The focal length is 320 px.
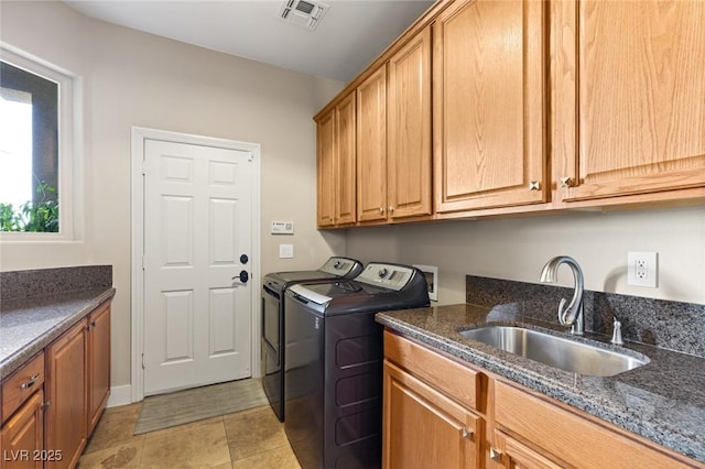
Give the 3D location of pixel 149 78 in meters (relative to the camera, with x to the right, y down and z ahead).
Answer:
(-1.55, -1.19, 2.47)

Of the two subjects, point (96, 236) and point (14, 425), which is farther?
point (96, 236)

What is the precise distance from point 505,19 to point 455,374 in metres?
1.28

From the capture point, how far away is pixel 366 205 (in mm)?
2154

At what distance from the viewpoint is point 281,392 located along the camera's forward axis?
214cm

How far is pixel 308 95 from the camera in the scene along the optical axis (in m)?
3.03

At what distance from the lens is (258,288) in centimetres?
280

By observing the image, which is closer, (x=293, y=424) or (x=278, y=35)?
(x=293, y=424)

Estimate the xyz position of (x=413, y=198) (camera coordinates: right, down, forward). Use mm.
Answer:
(319, -187, 1688)

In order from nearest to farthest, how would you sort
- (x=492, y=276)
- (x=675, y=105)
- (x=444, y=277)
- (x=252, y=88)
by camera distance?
(x=675, y=105), (x=492, y=276), (x=444, y=277), (x=252, y=88)

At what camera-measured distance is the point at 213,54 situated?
2676mm

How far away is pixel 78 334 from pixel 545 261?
2244 mm

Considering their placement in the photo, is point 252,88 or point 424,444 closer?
point 424,444

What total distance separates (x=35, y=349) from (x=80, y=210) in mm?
1533

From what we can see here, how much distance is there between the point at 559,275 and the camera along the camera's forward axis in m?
1.35

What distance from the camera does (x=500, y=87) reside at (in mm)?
1212

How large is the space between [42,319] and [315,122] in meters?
2.38

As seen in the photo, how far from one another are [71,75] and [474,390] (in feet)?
9.97

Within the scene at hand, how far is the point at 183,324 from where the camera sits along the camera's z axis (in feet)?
8.41

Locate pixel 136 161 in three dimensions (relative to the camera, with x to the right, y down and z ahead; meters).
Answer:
(-1.62, -0.55, 2.42)

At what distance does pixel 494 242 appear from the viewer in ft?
5.41

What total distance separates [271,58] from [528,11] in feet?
7.30

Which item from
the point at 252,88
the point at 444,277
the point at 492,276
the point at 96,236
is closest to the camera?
the point at 492,276
